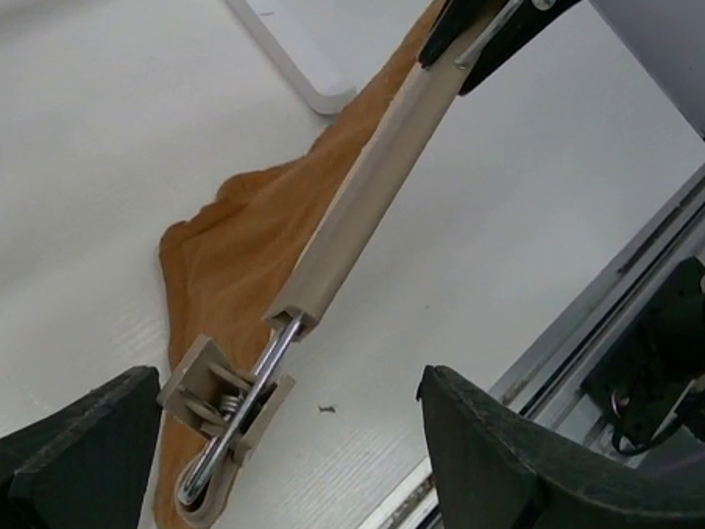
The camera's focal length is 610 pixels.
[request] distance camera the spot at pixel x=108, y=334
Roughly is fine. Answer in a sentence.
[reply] The depth is 369 millimeters.
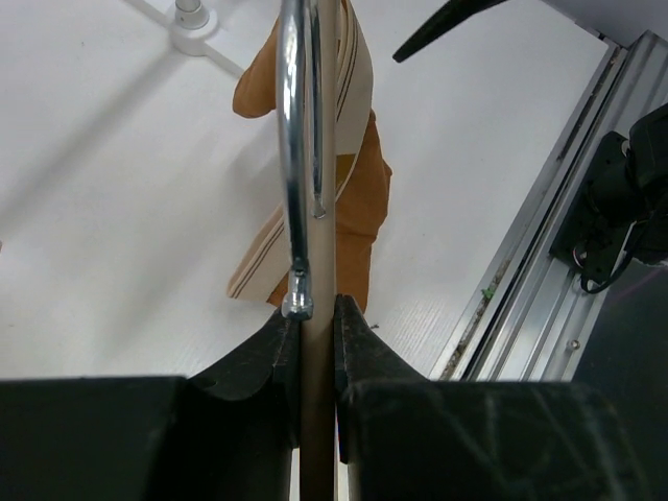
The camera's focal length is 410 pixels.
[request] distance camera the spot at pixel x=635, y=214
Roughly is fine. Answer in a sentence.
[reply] The depth is 434 millimeters.
